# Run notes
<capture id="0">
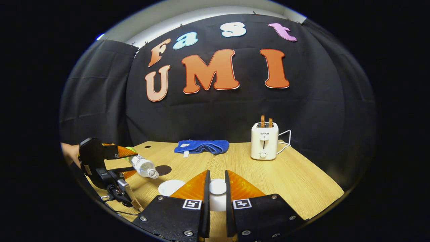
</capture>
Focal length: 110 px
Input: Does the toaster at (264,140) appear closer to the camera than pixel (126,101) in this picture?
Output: yes
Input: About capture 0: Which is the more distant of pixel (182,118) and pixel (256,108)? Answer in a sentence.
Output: Pixel (182,118) lies farther out.
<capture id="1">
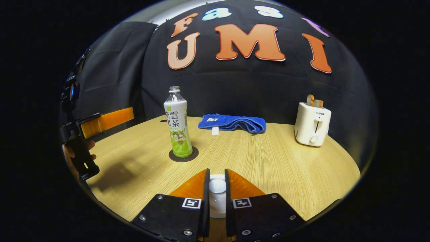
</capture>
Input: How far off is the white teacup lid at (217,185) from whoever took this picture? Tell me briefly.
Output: Maybe 4.3 inches.
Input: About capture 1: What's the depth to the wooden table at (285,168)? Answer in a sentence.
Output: The camera is 8.5 inches from the wooden table at (285,168).
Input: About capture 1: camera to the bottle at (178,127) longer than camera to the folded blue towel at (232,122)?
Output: no
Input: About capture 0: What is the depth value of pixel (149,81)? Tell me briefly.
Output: About 29.7 inches from the camera.
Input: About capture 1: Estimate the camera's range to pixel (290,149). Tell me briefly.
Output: 11.6 inches or so.
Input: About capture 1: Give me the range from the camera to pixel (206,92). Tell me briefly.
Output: Approximately 24.2 inches.
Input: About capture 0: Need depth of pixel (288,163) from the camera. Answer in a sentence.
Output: That's 13.6 inches.
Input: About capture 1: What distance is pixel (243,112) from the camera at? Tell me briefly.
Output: Approximately 23.1 inches.
